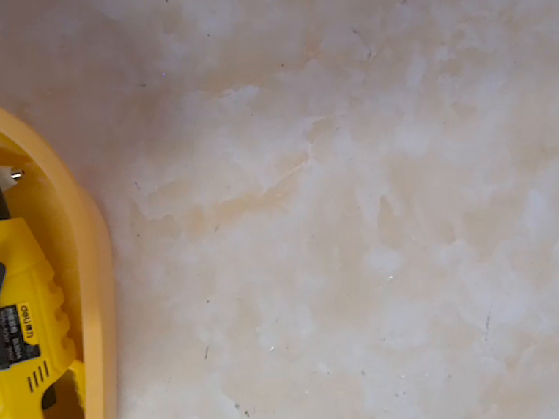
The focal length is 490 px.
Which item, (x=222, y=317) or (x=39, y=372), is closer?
(x=39, y=372)

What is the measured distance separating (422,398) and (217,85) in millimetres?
167

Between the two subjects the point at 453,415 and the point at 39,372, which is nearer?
the point at 39,372

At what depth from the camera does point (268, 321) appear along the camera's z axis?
0.741 ft

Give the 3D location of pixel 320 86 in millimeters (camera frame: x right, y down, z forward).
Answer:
(19, -50, 234)

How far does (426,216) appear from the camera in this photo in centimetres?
23.5

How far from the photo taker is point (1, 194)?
0.641 ft

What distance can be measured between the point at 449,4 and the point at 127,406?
0.746ft

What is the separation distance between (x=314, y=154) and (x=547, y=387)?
0.160 m

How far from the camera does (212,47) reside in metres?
0.231

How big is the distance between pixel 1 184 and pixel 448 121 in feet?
0.641

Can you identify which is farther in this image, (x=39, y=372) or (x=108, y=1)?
(x=108, y=1)

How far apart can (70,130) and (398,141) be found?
0.482ft

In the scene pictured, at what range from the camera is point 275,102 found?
0.760 ft

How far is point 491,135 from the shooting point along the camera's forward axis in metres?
0.240

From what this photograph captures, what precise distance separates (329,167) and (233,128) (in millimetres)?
46

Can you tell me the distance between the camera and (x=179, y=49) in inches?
9.03

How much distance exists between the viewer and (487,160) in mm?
239

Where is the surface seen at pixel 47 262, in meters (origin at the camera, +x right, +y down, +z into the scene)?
(-0.093, 0.021, 0.200)

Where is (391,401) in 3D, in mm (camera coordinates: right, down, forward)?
(55, 88, 229)

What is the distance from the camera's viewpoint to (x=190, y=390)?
221mm
